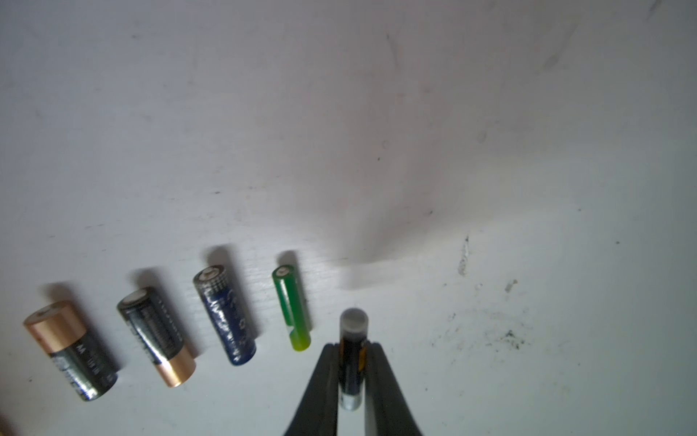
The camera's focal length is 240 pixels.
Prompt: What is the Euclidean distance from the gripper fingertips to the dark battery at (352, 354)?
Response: roughly 12 mm

